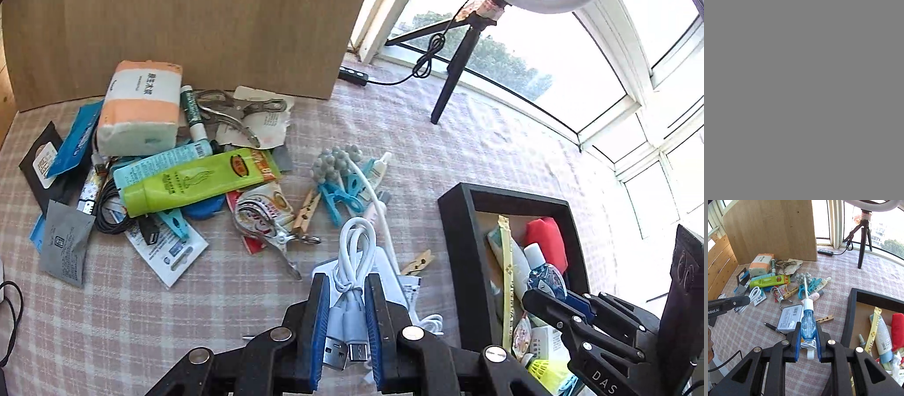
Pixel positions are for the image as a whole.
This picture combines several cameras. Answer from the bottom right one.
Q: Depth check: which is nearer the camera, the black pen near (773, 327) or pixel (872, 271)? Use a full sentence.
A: Between pixel (872, 271) and the black pen near (773, 327), the nearer to the camera turns out to be the black pen near (773, 327).
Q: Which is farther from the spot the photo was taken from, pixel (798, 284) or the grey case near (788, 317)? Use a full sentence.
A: From the camera's viewpoint, the farther of pixel (798, 284) and the grey case near (788, 317) is pixel (798, 284).
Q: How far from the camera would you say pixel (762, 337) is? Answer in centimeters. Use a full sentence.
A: From where the picture was taken, pixel (762, 337) is about 23.7 cm away.
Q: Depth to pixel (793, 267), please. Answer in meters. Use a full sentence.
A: Seen from the camera, pixel (793, 267) lies at a depth of 0.323 m.
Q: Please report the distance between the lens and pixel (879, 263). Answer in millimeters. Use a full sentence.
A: The estimated depth of pixel (879, 263) from the camera is 290 mm.
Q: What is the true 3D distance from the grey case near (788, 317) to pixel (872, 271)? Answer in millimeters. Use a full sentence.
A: As the crow flies, the grey case near (788, 317) to pixel (872, 271) is 335 mm.
